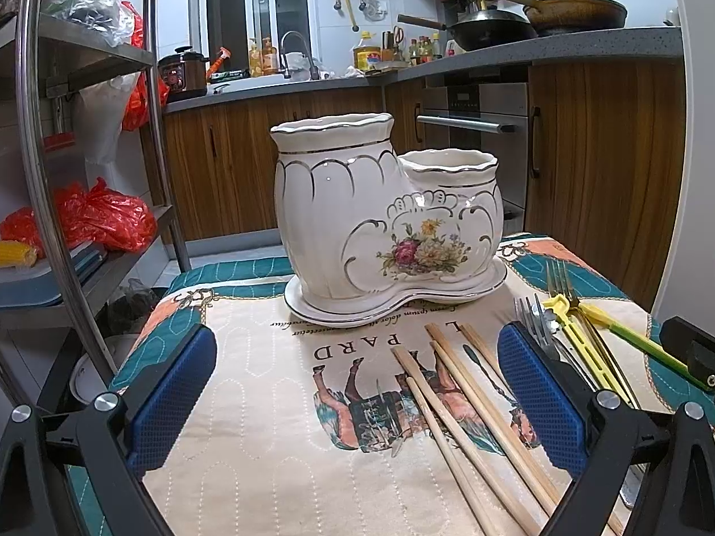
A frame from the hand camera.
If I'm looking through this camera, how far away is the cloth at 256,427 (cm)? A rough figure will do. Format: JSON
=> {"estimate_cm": 17}
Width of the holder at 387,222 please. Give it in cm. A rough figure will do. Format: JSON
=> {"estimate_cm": 16}
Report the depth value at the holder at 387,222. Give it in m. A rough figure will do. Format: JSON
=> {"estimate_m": 0.22}
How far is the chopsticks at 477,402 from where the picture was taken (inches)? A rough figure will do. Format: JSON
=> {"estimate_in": 7}
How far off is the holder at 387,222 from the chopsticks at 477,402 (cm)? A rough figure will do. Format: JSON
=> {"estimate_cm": 13}
